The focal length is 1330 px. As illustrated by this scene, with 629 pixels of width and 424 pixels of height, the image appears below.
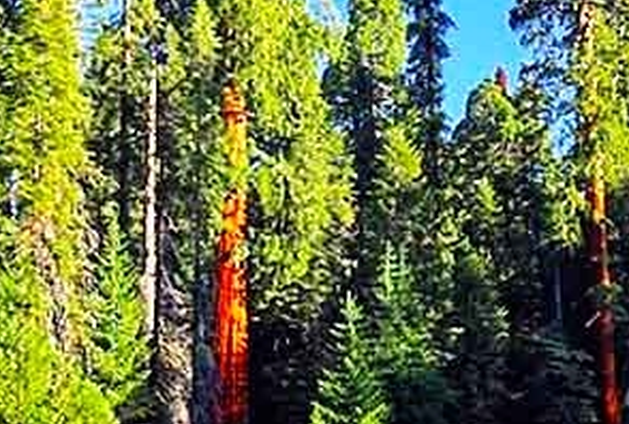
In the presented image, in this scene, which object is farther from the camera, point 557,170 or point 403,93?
point 403,93

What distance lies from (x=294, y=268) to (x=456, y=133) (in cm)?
1552

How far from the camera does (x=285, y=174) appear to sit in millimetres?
35203

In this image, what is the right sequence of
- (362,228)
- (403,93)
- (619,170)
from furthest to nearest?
(403,93), (362,228), (619,170)

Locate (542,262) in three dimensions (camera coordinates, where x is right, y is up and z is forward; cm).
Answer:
(752, -166, 4377)

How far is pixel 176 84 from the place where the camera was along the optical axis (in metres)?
36.8

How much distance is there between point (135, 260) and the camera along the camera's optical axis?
38.9m

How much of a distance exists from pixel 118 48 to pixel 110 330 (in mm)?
9325

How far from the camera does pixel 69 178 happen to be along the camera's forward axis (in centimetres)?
3185

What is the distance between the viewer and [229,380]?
35.1 metres

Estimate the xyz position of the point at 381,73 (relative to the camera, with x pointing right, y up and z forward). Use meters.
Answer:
(2.83, 5.80, 55.86)

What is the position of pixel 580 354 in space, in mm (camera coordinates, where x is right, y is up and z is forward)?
(7130, -3810, 35574)

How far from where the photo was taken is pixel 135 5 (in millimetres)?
37241

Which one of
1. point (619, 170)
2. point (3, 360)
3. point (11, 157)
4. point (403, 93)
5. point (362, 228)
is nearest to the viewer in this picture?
point (3, 360)

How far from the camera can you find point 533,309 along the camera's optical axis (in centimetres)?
4354

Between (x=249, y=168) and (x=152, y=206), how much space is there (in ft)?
11.1

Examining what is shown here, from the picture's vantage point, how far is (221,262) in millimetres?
35230

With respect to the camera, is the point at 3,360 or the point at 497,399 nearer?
the point at 3,360

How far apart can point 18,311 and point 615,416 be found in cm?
1663

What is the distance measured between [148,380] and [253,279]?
480 cm

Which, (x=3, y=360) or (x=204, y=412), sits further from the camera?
(x=204, y=412)

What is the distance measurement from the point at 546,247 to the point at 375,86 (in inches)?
613

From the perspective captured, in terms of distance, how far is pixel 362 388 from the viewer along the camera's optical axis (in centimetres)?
3210
